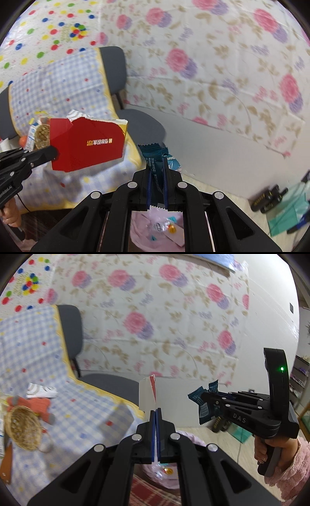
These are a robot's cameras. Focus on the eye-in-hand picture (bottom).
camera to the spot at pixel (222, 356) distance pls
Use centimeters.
60.6 centimeters.
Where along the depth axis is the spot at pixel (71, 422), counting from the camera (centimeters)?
23.5 centimeters.
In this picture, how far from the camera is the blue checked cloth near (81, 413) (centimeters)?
27.1 centimeters.
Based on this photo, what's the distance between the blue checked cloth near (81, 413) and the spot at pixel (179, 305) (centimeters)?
59.9 centimeters.
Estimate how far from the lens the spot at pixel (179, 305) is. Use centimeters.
48.0 centimeters.
